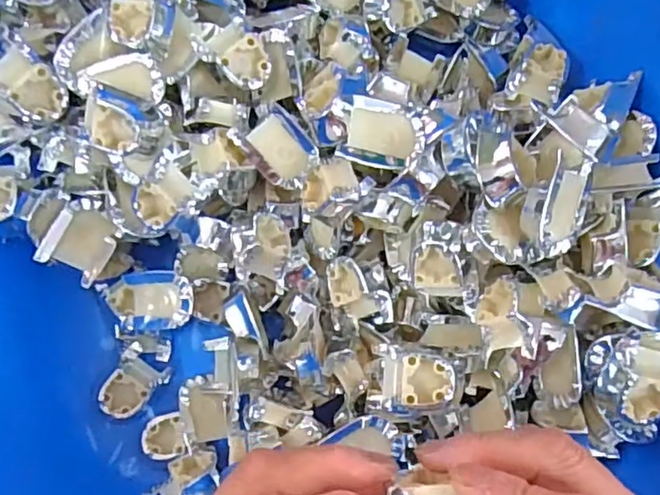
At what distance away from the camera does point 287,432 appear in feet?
1.276

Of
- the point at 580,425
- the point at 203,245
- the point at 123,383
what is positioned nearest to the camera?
the point at 580,425

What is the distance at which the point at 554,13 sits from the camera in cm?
42.2

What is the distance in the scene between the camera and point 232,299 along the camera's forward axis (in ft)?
1.321

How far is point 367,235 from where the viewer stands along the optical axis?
400 mm

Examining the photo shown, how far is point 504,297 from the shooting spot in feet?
1.110

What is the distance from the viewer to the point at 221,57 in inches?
15.21

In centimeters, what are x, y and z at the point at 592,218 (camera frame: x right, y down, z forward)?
(15.5, -1.7, 34.0)

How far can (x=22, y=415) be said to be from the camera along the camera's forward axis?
1.297ft

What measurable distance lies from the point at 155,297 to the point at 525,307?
0.822 ft

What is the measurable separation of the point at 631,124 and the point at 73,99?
1.147 feet

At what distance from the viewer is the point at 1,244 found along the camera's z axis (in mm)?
411

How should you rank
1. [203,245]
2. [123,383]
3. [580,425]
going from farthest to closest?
[123,383], [203,245], [580,425]

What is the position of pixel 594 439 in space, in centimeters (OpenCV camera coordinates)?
(15.5, 11.2, 33.4)

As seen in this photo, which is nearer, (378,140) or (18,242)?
(378,140)

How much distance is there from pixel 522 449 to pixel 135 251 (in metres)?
0.338

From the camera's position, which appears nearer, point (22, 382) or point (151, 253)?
point (22, 382)

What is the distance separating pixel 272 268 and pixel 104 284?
0.485 ft

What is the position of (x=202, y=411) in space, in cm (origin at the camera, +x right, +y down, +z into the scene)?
(-8.9, 11.6, 42.1)

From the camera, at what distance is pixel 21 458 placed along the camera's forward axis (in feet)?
1.262

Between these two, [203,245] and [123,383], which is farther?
[123,383]

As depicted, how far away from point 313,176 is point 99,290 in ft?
0.631
